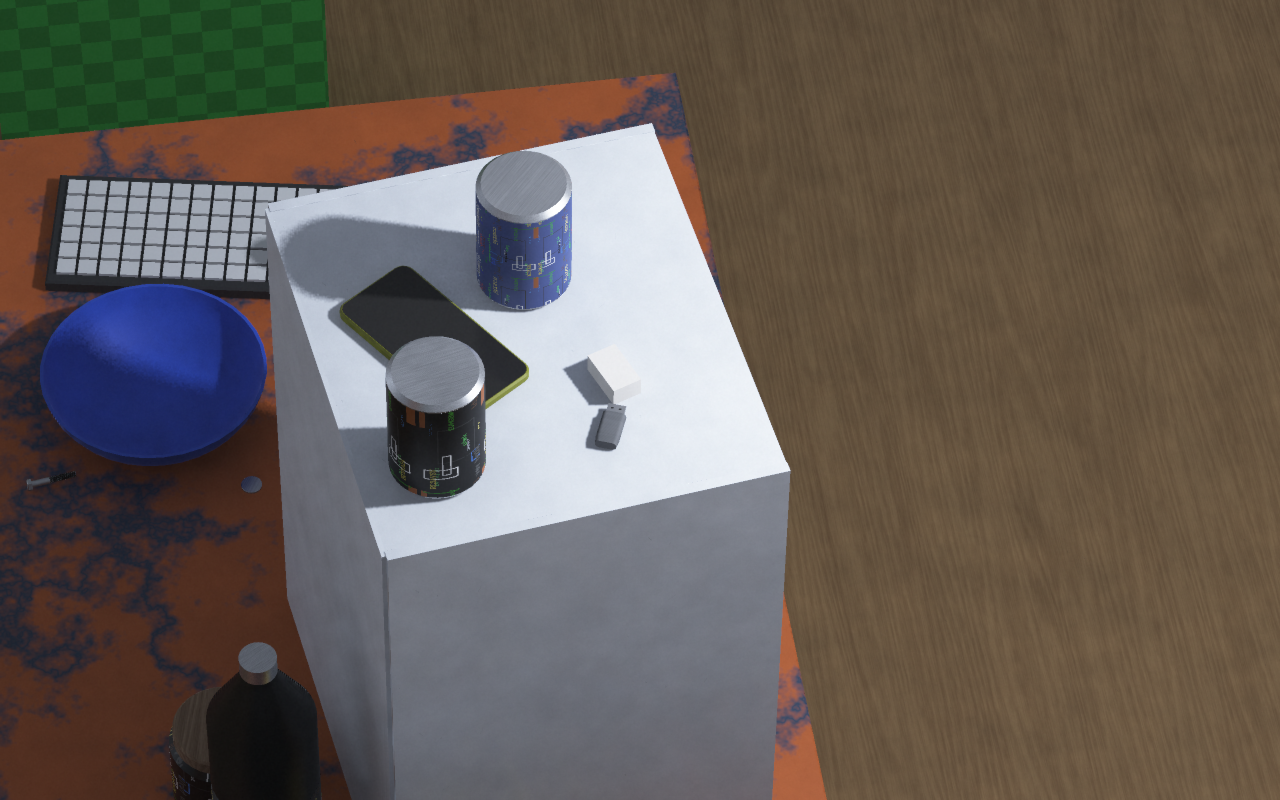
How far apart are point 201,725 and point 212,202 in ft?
2.133

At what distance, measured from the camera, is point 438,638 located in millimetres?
4250

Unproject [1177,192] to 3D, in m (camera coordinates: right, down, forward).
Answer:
(0.590, -0.228, 6.100)

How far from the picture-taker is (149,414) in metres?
4.890

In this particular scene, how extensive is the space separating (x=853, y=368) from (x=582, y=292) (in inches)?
64.15

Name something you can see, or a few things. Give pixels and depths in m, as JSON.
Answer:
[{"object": "bottle", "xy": [263, 733], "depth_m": 4.364}, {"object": "coin", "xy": [251, 484], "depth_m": 4.844}]

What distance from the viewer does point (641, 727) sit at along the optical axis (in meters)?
4.418

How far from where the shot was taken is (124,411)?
4.892 metres

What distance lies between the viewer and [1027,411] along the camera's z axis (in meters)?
5.900

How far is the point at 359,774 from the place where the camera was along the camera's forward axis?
4552 millimetres

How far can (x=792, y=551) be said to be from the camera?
18.950ft

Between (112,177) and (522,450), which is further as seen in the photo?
(112,177)

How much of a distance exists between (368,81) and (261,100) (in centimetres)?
28.5

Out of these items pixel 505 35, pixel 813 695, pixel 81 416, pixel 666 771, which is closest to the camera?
pixel 666 771

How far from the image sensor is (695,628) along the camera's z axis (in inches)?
170.77

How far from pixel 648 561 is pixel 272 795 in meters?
0.386

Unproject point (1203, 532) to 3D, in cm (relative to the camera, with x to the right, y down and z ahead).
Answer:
(58.8, 13.8, 579.9)

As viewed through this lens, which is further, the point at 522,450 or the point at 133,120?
the point at 133,120
